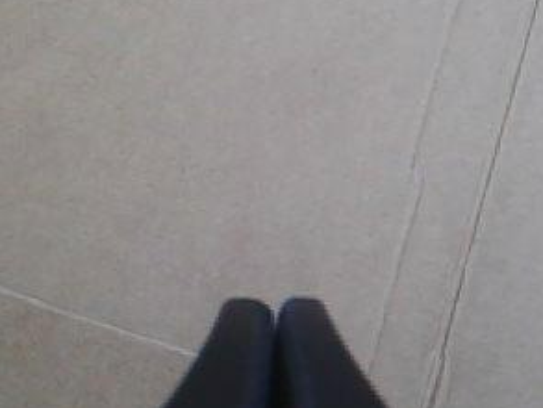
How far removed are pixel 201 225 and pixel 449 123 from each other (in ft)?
0.25

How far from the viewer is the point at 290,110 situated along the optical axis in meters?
0.27

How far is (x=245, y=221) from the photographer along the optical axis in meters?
0.26

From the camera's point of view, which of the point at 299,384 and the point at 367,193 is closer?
the point at 299,384

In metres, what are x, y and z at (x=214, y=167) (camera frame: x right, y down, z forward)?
(-0.017, -0.011, 0.266)

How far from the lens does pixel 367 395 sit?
0.312 feet

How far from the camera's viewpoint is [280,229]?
261mm

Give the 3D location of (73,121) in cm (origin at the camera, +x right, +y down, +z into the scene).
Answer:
(-6.0, -2.5, 27.4)

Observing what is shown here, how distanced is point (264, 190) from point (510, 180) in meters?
0.07

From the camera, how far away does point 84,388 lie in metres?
0.26

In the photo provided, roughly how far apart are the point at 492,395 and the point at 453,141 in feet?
0.23

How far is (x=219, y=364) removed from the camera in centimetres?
10.0

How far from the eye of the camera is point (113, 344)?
0.26m

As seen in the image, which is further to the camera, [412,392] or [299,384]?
[412,392]

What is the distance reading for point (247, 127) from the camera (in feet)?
0.87

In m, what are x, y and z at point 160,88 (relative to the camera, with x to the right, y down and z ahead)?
(-0.033, -0.035, 0.272)

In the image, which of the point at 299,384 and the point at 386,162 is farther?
the point at 386,162

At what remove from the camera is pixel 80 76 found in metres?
0.28

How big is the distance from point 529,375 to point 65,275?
13.1 cm

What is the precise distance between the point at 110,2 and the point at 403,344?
133 mm
